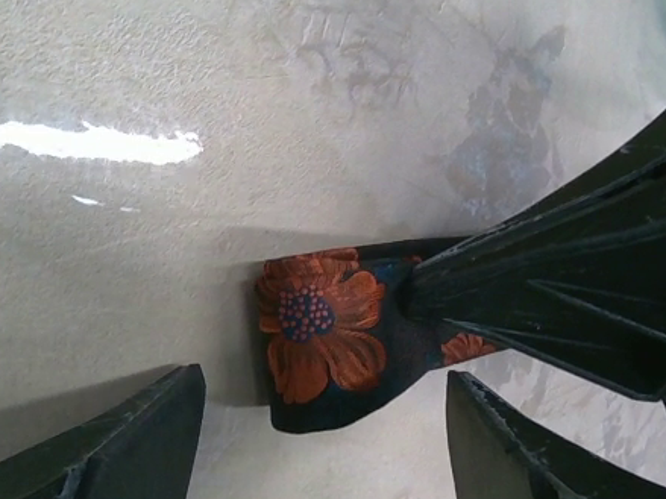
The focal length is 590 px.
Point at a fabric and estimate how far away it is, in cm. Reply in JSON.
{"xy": [346, 354], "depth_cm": 15.9}
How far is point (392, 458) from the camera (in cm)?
21.6
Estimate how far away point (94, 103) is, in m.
0.129
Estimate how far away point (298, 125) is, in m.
0.170
